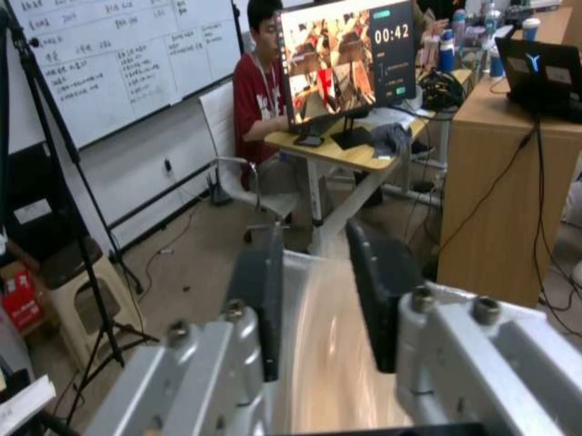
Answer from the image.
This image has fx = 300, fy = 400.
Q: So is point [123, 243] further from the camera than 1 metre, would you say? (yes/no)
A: yes
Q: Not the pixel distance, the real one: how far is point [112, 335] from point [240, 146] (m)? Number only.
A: 0.98
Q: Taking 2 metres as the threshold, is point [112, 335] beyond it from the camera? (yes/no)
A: no
